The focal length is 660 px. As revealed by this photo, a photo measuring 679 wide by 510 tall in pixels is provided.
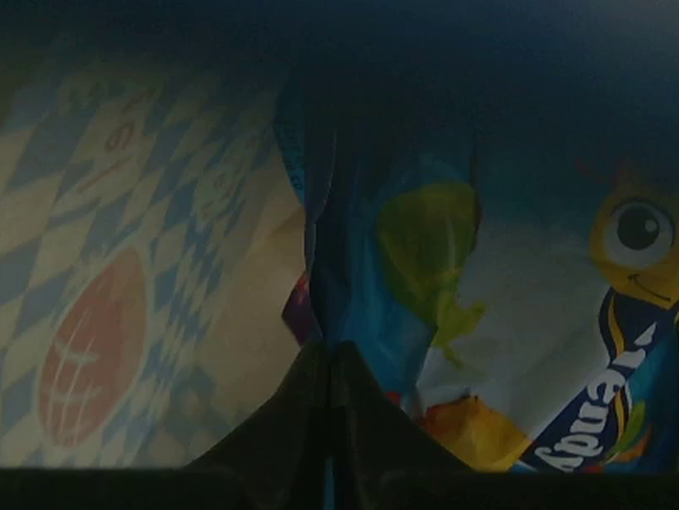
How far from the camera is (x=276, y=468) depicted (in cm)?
7.8

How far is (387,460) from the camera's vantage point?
81mm

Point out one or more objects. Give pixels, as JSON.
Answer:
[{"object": "blue snack packet", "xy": [526, 312]}]

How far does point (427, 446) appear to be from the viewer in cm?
8.7

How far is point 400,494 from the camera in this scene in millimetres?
34

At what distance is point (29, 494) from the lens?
33 millimetres

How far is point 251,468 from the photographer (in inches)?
3.08
